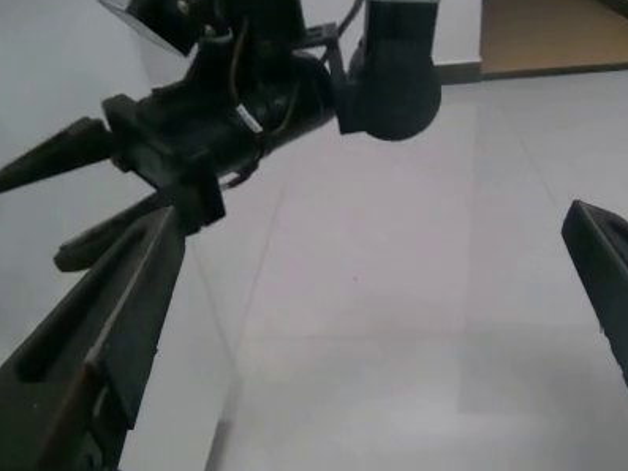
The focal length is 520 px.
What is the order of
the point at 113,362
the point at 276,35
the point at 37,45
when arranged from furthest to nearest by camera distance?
1. the point at 37,45
2. the point at 276,35
3. the point at 113,362

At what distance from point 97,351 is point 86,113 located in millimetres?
508

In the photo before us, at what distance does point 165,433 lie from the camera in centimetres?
66.7

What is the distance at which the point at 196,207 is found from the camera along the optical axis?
12.80 inches

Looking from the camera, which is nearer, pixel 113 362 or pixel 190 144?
pixel 113 362

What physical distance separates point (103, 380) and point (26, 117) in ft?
1.427

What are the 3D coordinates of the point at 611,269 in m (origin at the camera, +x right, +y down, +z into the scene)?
(0.061, 0.007, 0.102)

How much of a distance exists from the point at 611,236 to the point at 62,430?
109 mm

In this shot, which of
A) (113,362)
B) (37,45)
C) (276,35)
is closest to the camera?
(113,362)

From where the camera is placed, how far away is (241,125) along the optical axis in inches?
13.18

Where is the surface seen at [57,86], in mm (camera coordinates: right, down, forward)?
(-238, -139, 491)

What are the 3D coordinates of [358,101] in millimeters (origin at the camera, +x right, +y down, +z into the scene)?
(31, -92, 356)

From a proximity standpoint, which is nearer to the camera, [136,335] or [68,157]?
[136,335]

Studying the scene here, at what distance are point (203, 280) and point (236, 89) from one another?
19.90 inches

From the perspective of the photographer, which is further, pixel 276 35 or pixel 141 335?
pixel 276 35

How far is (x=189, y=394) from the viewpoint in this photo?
0.754 meters

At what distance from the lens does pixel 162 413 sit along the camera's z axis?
66.7cm

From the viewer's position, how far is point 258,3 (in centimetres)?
30.8

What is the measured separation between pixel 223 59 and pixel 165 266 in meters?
0.236

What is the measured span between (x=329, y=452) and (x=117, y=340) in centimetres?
80.1

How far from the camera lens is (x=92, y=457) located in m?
0.083

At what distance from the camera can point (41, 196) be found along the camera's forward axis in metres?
0.463

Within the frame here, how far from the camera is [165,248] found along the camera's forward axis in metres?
0.119
